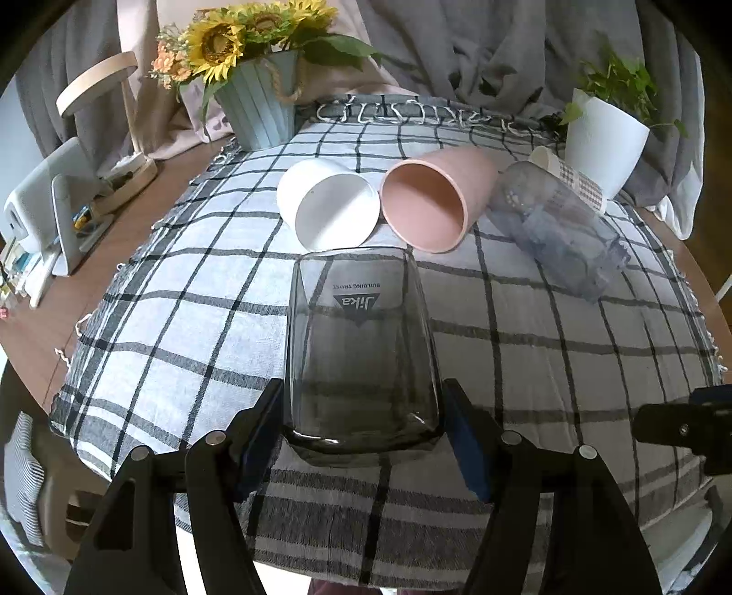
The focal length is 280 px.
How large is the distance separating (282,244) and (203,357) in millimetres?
112

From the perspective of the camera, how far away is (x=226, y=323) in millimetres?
180

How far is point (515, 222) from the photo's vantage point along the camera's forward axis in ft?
0.630

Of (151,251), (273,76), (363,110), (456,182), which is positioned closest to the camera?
(456,182)

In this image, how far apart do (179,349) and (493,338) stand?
0.213 meters

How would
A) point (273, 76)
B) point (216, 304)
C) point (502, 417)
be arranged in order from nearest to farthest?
point (502, 417), point (216, 304), point (273, 76)

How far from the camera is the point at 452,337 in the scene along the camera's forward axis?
166mm

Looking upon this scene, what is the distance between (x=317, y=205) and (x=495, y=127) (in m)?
0.445

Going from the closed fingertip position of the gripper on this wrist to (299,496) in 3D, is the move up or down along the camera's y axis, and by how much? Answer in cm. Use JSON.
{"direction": "down", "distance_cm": 5.7}

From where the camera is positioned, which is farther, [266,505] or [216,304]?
[216,304]

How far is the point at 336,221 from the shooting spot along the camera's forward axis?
0.196 metres

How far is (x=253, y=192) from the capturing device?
0.933 feet

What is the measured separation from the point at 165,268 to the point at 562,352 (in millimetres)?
337

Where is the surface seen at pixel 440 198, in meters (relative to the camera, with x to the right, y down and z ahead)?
(0.061, -0.088, 0.202)

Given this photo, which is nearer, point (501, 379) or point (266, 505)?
point (266, 505)

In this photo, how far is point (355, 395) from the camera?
0.327 ft

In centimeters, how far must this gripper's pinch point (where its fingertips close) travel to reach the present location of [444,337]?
6.4

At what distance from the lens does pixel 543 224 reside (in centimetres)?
16.8

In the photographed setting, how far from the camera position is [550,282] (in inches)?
7.49

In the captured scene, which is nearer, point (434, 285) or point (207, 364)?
point (207, 364)

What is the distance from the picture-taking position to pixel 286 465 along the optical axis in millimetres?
125

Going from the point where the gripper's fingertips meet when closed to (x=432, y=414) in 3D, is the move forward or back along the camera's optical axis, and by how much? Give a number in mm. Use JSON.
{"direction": "back", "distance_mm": 35}

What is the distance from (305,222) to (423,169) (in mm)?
93

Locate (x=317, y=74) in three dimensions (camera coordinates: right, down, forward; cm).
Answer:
(-8.2, -42.8, 37.2)

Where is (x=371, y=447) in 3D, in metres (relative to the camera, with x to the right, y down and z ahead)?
(0.003, 0.048, 0.090)

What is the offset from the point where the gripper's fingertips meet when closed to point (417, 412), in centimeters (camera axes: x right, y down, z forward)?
(2.0, 0.2, -3.5)
